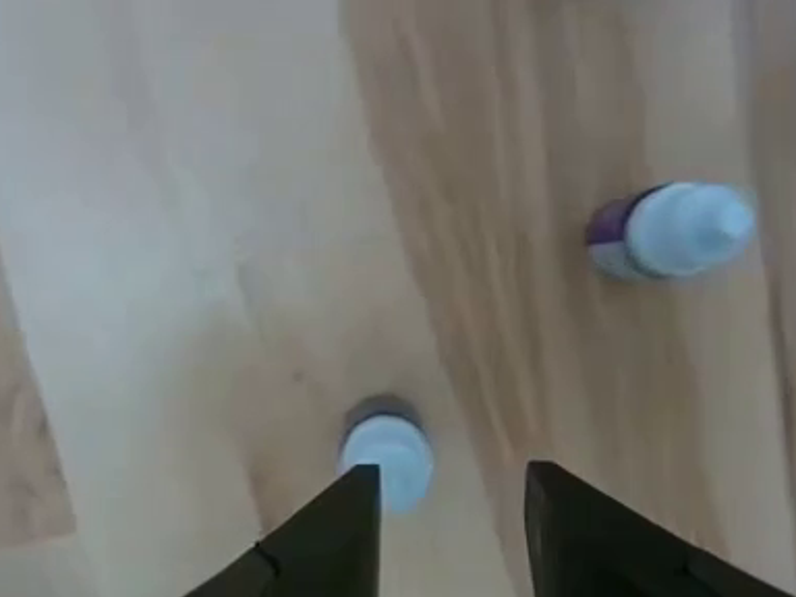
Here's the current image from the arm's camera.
Per the wrist feed, pointing the jaws at the small bottle @ (666, 235) needs a move up.
The photo places the small bottle @ (666, 235) at a depth of 0.126 meters.
Laterally, the small bottle @ (666, 235) lies away from the gripper tips by 0.041 meters to the right.
